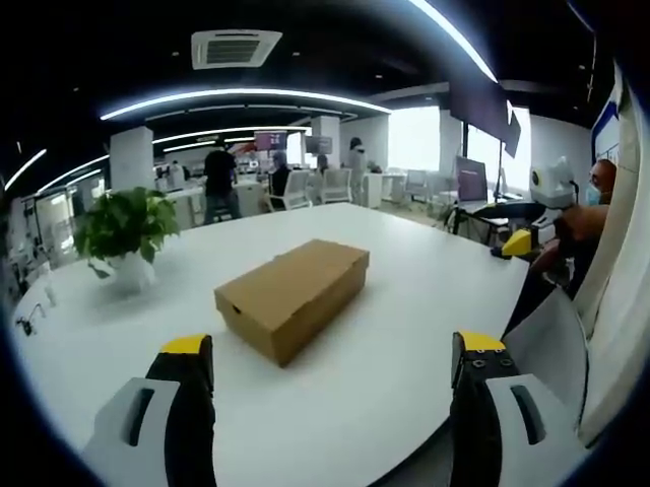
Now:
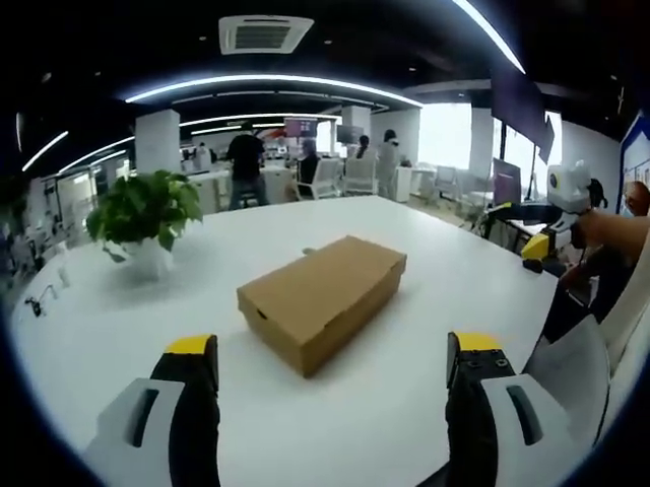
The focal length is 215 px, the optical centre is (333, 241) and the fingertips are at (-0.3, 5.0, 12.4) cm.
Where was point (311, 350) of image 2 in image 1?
[282, 338]
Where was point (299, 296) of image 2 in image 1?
[269, 291]
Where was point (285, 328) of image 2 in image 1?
[257, 318]
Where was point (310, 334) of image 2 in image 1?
[279, 322]
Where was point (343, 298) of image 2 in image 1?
[309, 291]
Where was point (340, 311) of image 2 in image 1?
[306, 301]
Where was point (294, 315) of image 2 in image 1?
[265, 306]
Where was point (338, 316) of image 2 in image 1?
[305, 305]
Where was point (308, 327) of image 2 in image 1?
[278, 317]
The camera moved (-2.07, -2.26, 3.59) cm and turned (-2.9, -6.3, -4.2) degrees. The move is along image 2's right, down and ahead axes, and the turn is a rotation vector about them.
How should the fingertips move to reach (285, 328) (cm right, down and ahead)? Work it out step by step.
In image 1: (257, 318)
Lens distortion: small
With the camera's turn undone = (257, 318) rotated by (2.9, 6.3, 4.2) degrees = (279, 299)
Shift in y = 299 - 328 = -29 px
Pixels from centre = 299 - 241 = 58 px
Depth = (focal length * move down - pixels from centre * move ahead) / shift = (215 * (-2.26) - 58 * 3.59) / (-29) = (-485.9 - 208.22) / (-29) = -694.12 / (-29) = 23.9 cm
Right of the camera ≈ -5.7 cm
Down from the camera ≈ 10.4 cm
Offset = (right, down, depth) - fingertips = (-5.7, 10.4, 23.9) - (-0.3, 5.0, 12.4) = (-5.4, 5.4, 11.5) cm
Between the fingers? no
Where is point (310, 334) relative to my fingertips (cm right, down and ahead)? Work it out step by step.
In image 1: (279, 322)
Lens distortion: small
With the camera's turn undone = (279, 322) rotated by (2.9, 6.3, 4.2) degrees = (299, 305)
Shift in y = 305 - 334 = -29 px
Pixels from centre = 305 - 241 = 64 px
Depth = (focal length * move down - pixels from centre * move ahead) / shift = (215 * (-2.26) - 64 * 3.59) / (-29) = (-485.9 - 229.76) / (-29) = -715.66 / (-29) = 24.7 cm
Right of the camera ≈ -2.8 cm
Down from the camera ≈ 11.4 cm
Offset = (right, down, depth) - fingertips = (-2.8, 11.4, 24.7) - (-0.3, 5.0, 12.4) = (-2.5, 6.4, 12.3) cm
Between the fingers? no
